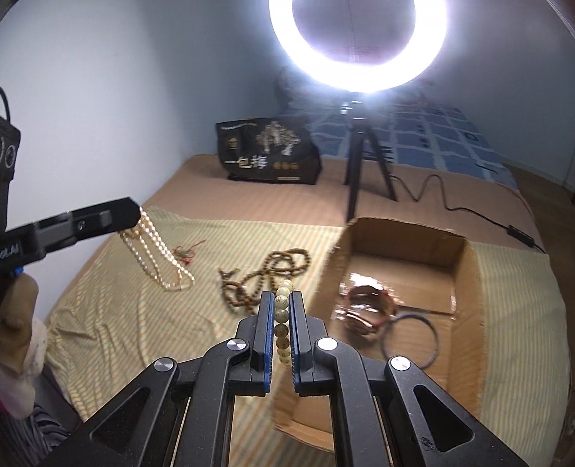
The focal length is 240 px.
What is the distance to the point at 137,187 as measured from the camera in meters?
0.553

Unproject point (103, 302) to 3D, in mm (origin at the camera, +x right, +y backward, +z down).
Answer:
(-342, -329, 128)

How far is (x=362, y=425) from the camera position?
0.042 metres

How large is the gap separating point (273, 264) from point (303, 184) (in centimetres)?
22.9

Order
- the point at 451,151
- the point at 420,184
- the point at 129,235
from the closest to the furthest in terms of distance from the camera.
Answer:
the point at 129,235 < the point at 420,184 < the point at 451,151

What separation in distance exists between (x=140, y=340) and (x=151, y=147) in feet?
1.736

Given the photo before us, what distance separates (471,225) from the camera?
0.331 metres

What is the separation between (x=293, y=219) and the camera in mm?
419

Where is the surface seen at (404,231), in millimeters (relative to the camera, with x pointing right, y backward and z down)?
(149, -277, -3)

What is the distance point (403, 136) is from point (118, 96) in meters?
0.868

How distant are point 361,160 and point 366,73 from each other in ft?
0.459

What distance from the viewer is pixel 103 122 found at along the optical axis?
40.6 cm

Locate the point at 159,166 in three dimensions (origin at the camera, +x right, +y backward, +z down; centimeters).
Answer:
(-37.7, -60.5, -20.0)

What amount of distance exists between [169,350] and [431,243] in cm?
37.0

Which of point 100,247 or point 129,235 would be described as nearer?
point 129,235

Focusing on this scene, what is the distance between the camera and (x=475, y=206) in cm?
36.4

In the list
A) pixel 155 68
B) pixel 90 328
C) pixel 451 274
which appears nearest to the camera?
pixel 451 274

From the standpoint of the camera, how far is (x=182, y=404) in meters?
0.058

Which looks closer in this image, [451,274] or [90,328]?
[451,274]

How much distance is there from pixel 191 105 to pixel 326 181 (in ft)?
1.718

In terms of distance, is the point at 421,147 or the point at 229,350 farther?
the point at 421,147

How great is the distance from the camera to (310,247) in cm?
35.7

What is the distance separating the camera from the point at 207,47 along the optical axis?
2.016ft
